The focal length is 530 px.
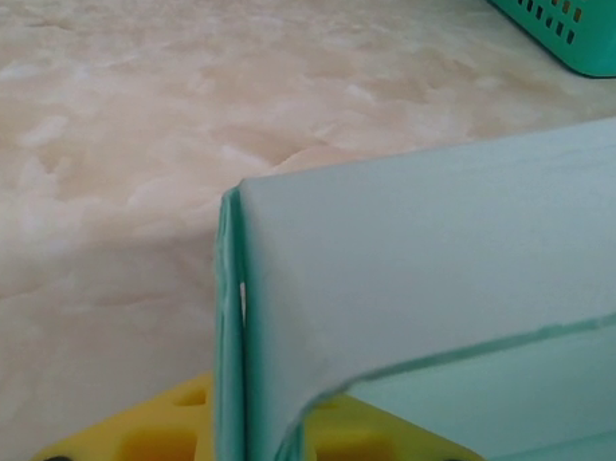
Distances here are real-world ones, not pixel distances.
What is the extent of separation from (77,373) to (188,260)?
54mm

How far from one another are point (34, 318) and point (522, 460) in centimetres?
14.9

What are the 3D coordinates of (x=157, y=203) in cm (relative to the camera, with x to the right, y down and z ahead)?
(-6.0, -1.1, 20.5)

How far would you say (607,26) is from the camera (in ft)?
0.960

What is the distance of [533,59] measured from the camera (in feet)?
1.095

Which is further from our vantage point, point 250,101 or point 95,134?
point 250,101

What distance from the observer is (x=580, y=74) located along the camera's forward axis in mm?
327

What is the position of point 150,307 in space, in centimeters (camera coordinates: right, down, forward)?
(-5.2, 2.6, 17.2)

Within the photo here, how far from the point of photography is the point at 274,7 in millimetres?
341

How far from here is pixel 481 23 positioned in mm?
362

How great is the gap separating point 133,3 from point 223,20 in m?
0.061

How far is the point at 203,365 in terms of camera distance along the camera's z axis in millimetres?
161

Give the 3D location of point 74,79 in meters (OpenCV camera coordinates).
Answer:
(-0.119, -0.077, 0.256)

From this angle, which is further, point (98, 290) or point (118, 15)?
point (118, 15)

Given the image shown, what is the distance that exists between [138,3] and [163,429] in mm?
319

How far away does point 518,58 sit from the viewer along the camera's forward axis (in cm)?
33.3

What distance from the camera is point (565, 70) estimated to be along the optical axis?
32.8 cm

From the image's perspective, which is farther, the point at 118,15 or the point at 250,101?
the point at 118,15

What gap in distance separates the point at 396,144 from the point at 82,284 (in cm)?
15.5

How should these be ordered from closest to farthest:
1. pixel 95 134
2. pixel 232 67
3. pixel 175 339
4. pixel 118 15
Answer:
1. pixel 175 339
2. pixel 95 134
3. pixel 232 67
4. pixel 118 15

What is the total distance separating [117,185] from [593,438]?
0.180 m

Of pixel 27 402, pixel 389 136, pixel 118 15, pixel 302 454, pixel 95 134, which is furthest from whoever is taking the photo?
pixel 118 15

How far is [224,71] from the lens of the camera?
0.279 metres
